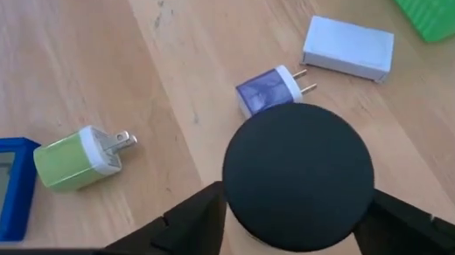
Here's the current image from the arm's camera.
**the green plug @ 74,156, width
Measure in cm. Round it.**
Around 3 centimetres, I'd say.

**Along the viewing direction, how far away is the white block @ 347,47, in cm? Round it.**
I'd estimate 20 centimetres.

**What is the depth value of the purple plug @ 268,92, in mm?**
Its depth is about 174 millimetres.

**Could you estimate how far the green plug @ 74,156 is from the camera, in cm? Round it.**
16 centimetres or so.

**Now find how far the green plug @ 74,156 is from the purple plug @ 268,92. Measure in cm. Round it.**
Roughly 12 centimetres in a straight line.

